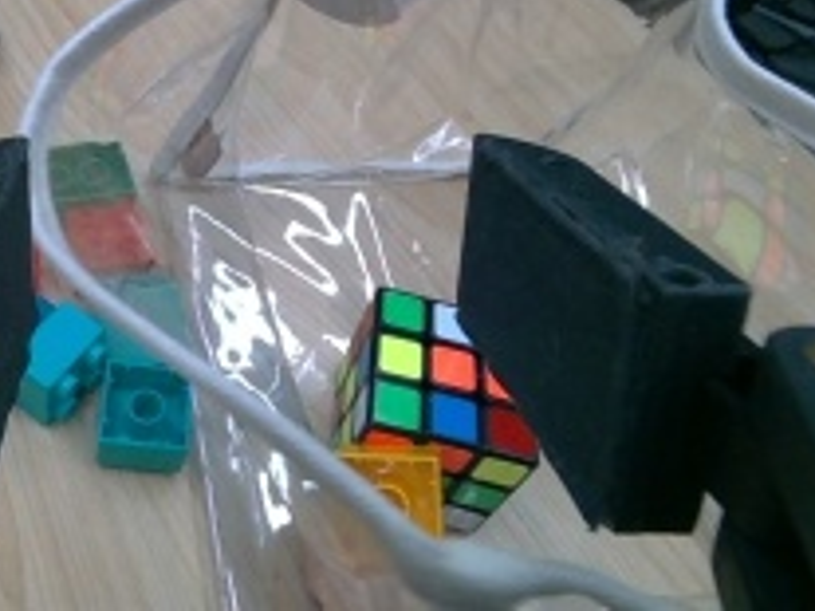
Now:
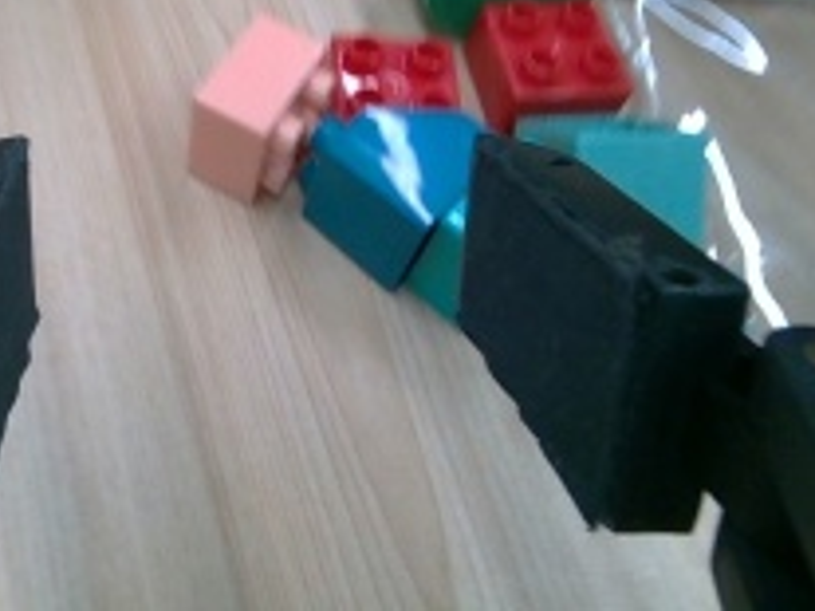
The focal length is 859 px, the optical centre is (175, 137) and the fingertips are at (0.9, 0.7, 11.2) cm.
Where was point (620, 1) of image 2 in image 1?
[153, 197]
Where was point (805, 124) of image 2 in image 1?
[271, 269]
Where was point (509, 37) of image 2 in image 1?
[78, 230]
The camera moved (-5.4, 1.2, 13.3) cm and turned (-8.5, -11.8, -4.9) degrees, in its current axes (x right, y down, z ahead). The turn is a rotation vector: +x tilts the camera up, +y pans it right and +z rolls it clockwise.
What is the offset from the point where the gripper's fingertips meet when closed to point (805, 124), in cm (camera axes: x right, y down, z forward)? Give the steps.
Match in image 1: (271, 269)
Lens distortion: small
Corrected for the turn = (271, 269) rotated by (8.5, 11.8, 4.9) degrees = (448, 159)
Disparity in x = 448 - 805 = -357 px
Pixels from centre = 448 - 175 = 273 px
Depth = (focal length * move right - pixels from centre * move ahead) / disparity = (859 * (-5.4) - 273 * 13.3) / (-357) = (-4638.6 - 3630.9) / (-357) = -8269.5 / (-357) = 23.2 cm
Right of the camera ~ 17.2 cm
Down from the camera ~ -0.4 cm
Offset = (right, down, depth) - fingertips = (17.2, -0.4, 23.2) - (0.9, 0.7, 11.2) = (16.3, -1.1, 12.0) cm
Is that point where the fingertips would close? no
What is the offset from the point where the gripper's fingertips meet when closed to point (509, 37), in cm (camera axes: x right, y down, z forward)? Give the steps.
Match in image 1: (78, 230)
Lens distortion: small
Corrected for the turn = (78, 230) rotated by (8.5, 11.8, 4.9) degrees = (254, 101)
Disparity in x = 254 - 509 = -255 px
Pixels from centre = 254 - 175 = 79 px
Depth = (focal length * move right - pixels from centre * move ahead) / disparity = (859 * (-5.4) - 79 * 13.3) / (-255) = (-4638.6 - 1050.7) / (-255) = -5689.3 / (-255) = 22.3 cm
Right of the camera = (x - centre x) * depth / focal length = (509 - 175) * 22.3 / 859 = 8.7 cm
Down from the camera = (y - centre y) * depth / focal length = (37 - 137) * 22.3 / 859 = -2.6 cm
Offset = (right, down, depth) - fingertips = (8.7, -2.6, 22.3) - (0.9, 0.7, 11.2) = (7.8, -3.3, 11.1) cm
Is that point where the fingertips would close? no
